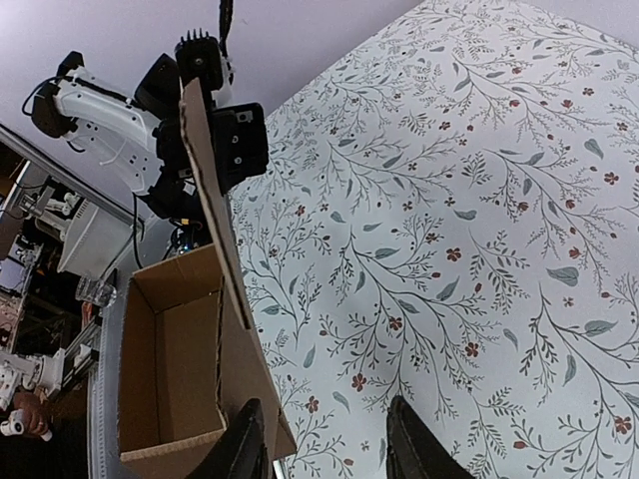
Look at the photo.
how much do we shift the wrist sideways to center the fingers on the box at (194,363)
Give it in centimetres. Leave out the unit. Count left as positive. -> 9.8
How far ahead, along the approach direction, is the box at (194,363) from the gripper fingers in centimetres? Leave out the unit. -> 11.3
